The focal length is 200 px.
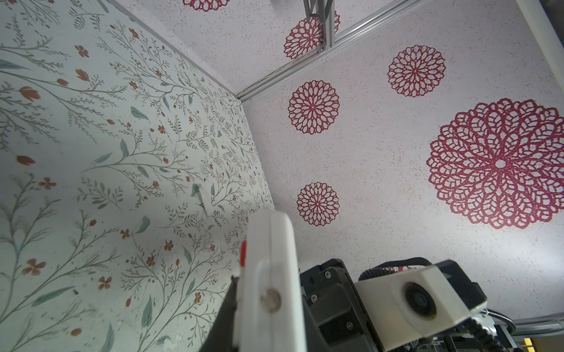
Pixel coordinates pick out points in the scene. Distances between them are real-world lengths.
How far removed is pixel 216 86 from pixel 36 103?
0.512m

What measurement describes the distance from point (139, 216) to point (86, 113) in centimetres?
14.5

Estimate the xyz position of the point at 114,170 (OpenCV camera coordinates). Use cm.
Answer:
(-20.7, -0.5, 27.2)

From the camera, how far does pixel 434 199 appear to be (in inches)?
26.91

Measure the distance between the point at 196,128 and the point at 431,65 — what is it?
2.632 ft

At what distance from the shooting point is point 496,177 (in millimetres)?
628

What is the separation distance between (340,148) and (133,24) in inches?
27.87

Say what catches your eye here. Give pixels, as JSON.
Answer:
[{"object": "red button", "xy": [243, 253]}]

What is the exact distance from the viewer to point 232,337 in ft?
0.195

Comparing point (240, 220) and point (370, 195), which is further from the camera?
point (370, 195)

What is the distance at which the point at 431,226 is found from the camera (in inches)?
27.09

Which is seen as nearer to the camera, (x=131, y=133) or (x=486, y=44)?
(x=131, y=133)

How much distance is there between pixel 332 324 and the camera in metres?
0.171

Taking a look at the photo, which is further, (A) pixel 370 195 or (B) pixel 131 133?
(A) pixel 370 195

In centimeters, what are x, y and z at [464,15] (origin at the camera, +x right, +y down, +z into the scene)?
(64.9, -48.4, 64.3)

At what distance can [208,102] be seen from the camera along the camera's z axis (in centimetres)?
58.3

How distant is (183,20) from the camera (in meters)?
0.503

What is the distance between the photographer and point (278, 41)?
684mm
